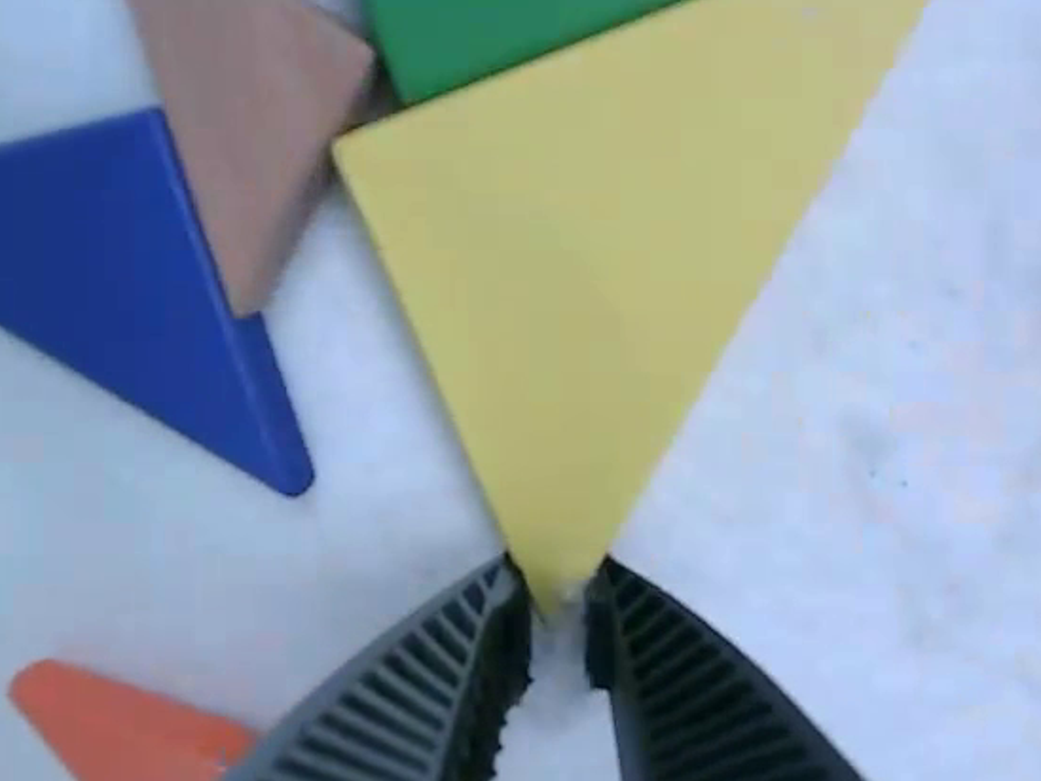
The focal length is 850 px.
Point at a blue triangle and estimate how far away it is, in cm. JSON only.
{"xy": [133, 262], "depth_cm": 10.2}
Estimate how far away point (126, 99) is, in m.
0.10
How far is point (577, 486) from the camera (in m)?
0.11
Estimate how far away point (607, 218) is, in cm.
9.7
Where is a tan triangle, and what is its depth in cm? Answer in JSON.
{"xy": [247, 112], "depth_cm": 9.5}
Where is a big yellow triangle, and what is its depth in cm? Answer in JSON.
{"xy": [609, 300], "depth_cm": 10.1}
